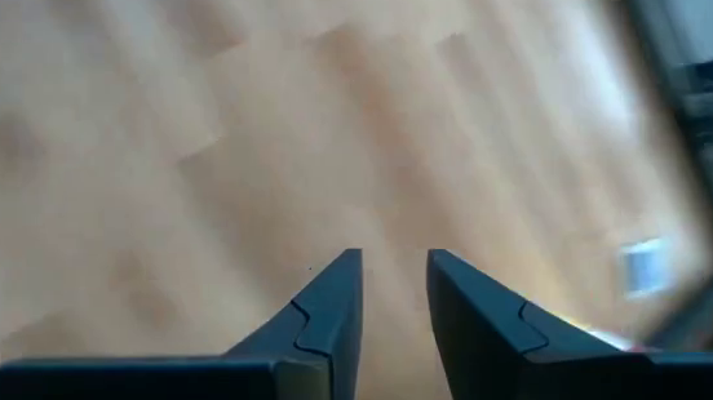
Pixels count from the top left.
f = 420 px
farther from camera: the spot at (398, 217) than the spot at (544, 329)?
Yep
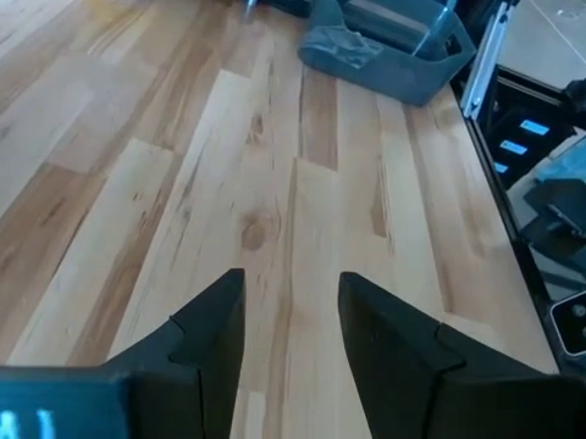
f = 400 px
farther from camera: the spot at (136, 254) than the spot at (244, 155)?
Nope
